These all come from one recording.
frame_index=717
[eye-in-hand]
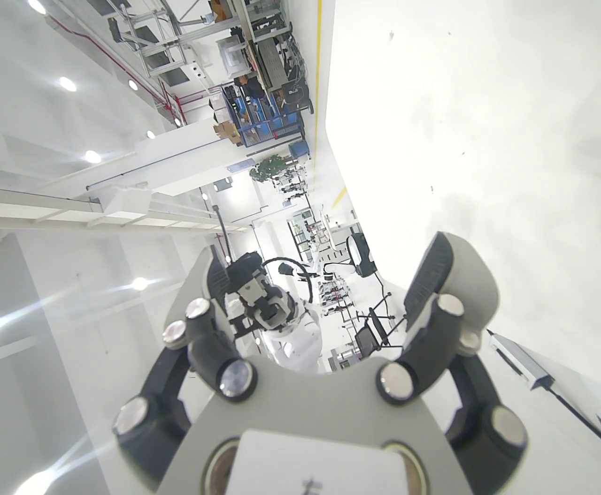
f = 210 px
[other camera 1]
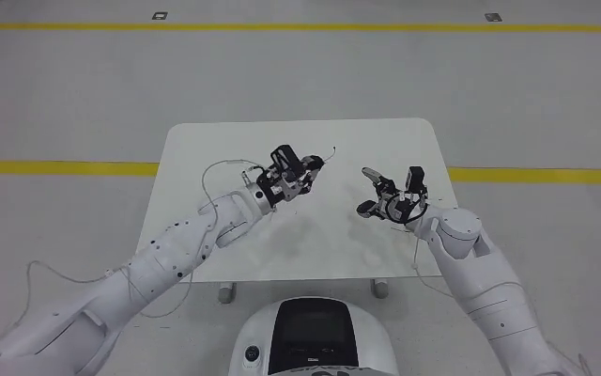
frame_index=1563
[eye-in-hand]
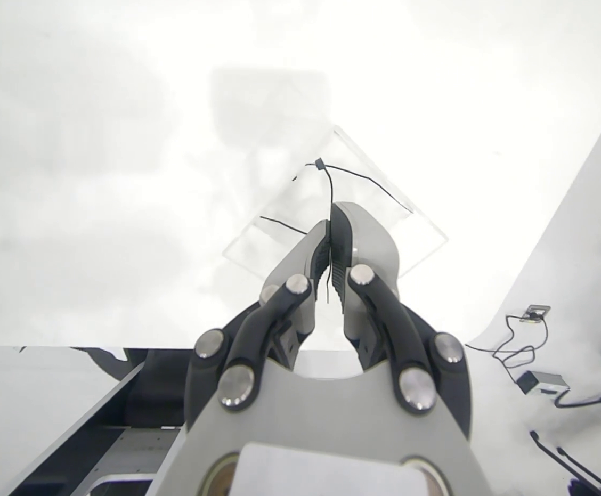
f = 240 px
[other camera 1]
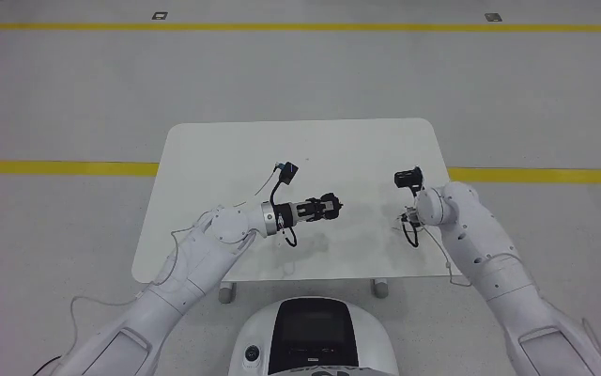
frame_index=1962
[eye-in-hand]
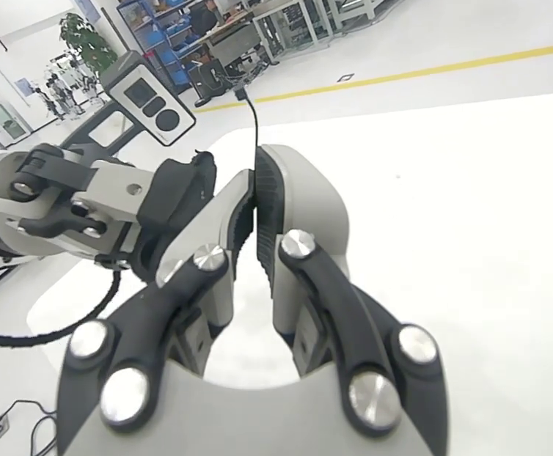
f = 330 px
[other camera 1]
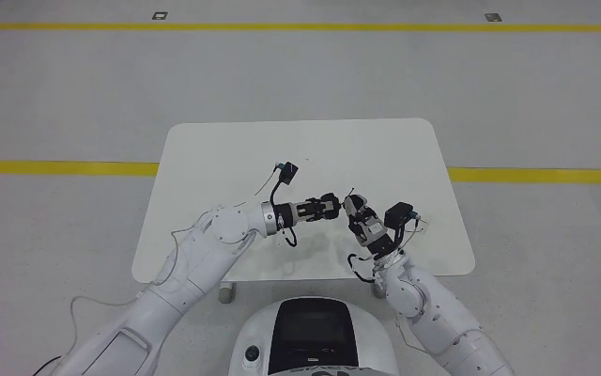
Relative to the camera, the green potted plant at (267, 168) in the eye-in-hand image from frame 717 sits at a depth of 6.1 meters.
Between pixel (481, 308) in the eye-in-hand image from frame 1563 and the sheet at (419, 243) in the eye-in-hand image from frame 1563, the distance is 0.1 meters.
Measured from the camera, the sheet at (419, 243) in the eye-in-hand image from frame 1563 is 0.2 meters away.
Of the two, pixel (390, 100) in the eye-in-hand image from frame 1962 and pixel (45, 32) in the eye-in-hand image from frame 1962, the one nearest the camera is pixel (390, 100) in the eye-in-hand image from frame 1962.
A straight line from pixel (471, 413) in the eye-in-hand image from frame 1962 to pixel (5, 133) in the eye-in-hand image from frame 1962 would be 7.5 meters long.
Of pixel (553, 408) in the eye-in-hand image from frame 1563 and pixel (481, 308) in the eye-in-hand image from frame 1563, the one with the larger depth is pixel (553, 408) in the eye-in-hand image from frame 1563.
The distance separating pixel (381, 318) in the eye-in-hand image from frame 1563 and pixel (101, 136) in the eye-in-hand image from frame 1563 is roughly 0.2 meters.
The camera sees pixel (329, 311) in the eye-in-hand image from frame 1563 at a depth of 0.2 meters.
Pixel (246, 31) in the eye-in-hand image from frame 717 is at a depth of 3.2 meters.
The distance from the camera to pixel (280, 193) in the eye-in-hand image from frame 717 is 7.4 meters.
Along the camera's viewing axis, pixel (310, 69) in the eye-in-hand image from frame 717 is 3.1 meters out.
